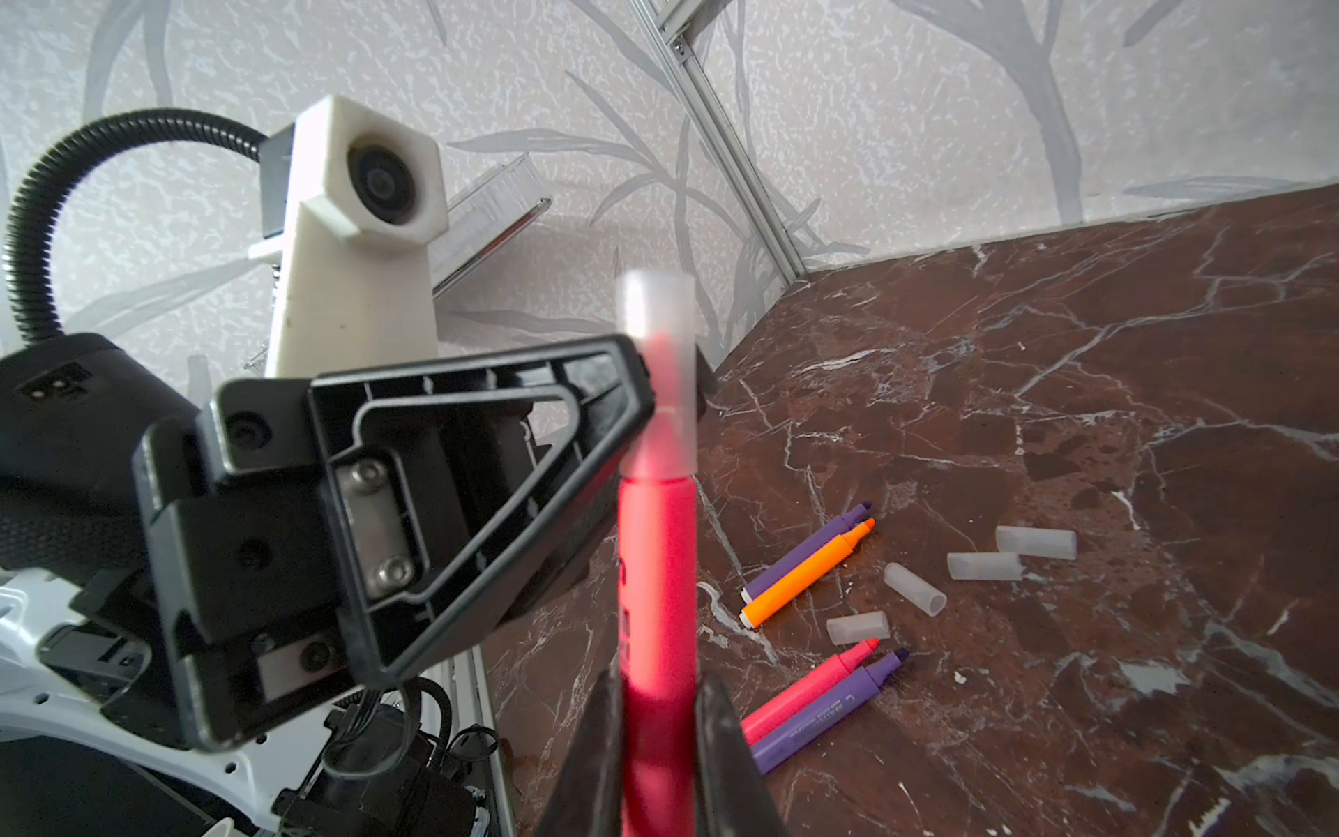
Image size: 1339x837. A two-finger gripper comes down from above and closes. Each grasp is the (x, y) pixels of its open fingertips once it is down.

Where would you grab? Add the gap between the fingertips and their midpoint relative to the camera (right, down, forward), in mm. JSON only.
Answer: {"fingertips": [[874, 578], [964, 612]], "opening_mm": 59, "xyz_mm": [172, 105, 306]}

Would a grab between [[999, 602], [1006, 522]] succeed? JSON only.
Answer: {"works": true}

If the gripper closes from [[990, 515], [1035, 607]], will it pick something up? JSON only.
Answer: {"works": true}

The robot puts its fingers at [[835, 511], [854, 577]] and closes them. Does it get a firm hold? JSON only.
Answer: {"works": true}

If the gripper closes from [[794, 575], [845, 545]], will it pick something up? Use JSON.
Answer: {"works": false, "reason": "too_narrow"}

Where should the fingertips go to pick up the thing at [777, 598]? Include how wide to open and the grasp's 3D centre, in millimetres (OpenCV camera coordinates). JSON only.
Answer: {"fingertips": [[786, 548], [840, 588]], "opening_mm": 63, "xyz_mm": [125, 106, 371]}

